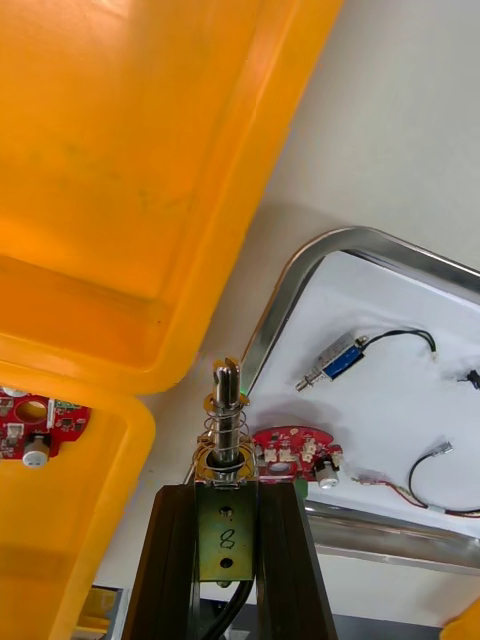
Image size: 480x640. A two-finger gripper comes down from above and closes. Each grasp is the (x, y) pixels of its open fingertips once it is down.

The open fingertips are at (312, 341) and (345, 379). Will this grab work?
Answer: Yes

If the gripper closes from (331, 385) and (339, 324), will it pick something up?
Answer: Yes

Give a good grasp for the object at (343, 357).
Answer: [[312, 346], [345, 375]]

